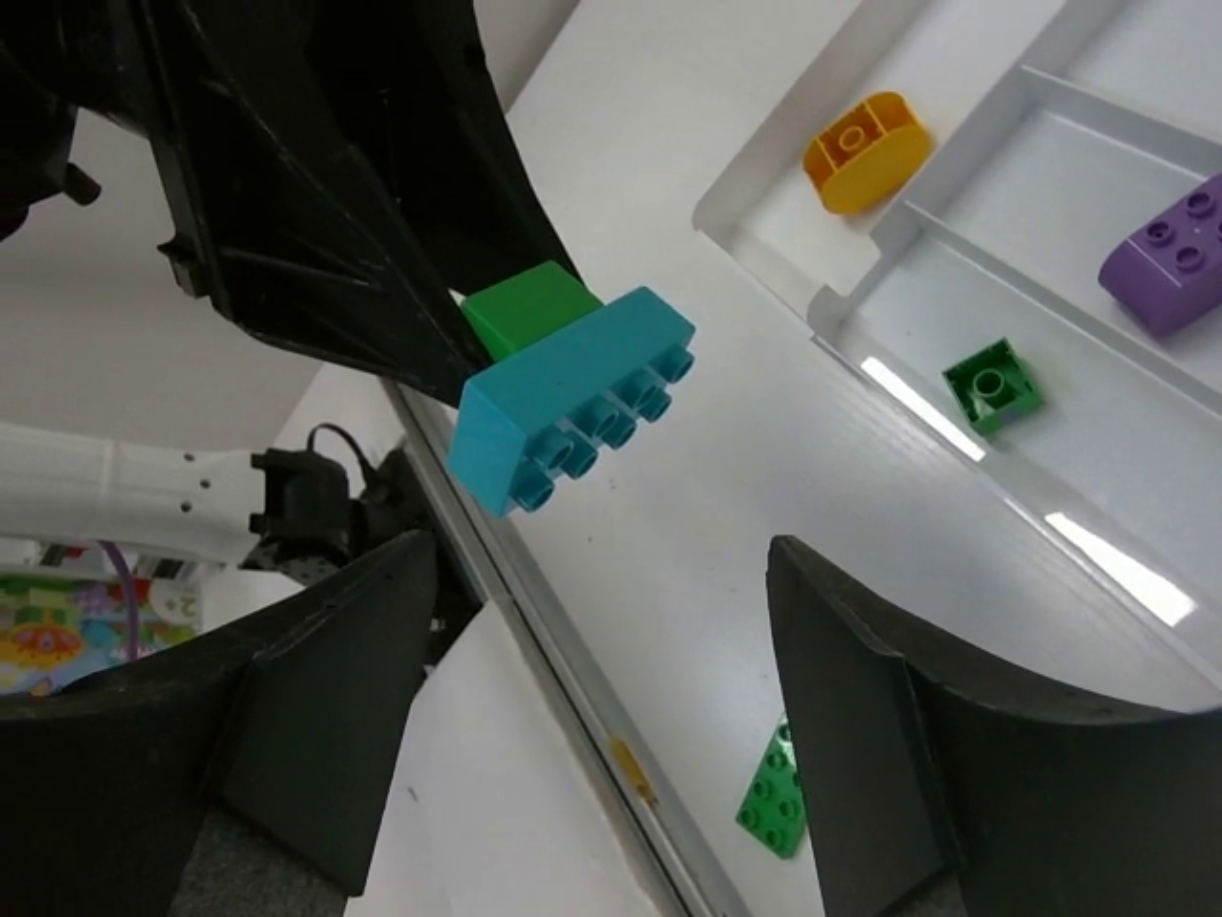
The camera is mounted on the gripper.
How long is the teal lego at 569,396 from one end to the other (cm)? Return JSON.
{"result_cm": 6.8}
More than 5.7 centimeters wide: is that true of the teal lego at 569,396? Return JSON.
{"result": false}
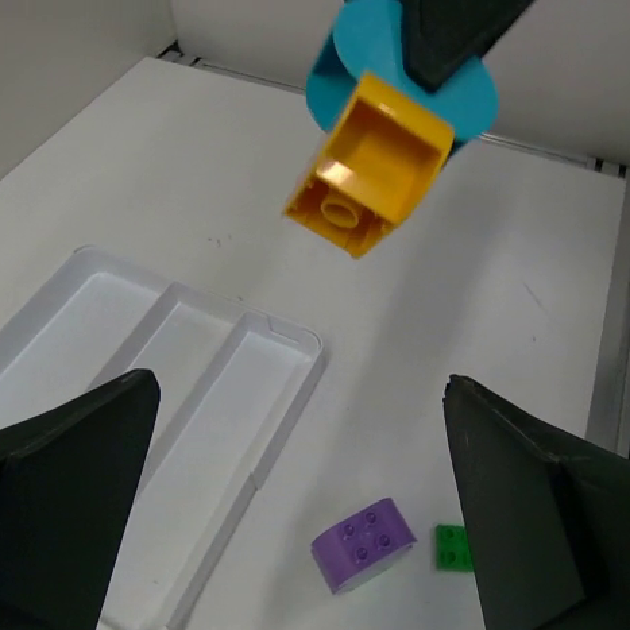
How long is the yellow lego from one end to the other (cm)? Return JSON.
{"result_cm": 5.1}
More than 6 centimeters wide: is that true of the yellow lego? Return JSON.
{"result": false}
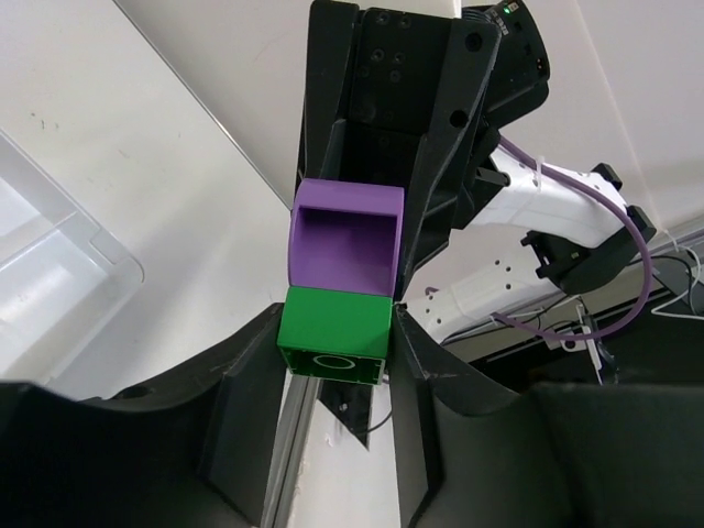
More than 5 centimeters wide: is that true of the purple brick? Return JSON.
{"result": false}
